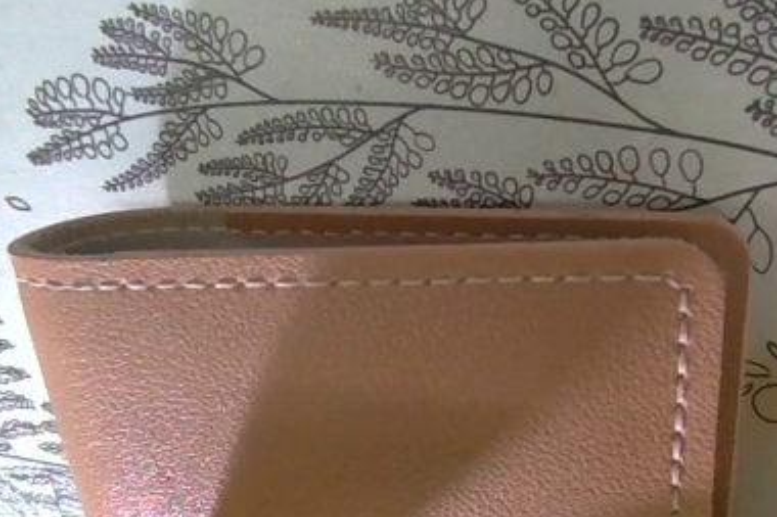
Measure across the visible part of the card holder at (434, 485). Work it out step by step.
True size ≈ 7.2 cm
Edges: (86, 509), (728, 509)
Size in pixels = 728 - 86 = 642 px
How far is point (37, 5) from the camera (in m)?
0.089
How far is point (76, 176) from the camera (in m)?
0.097
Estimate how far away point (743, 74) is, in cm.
7.8
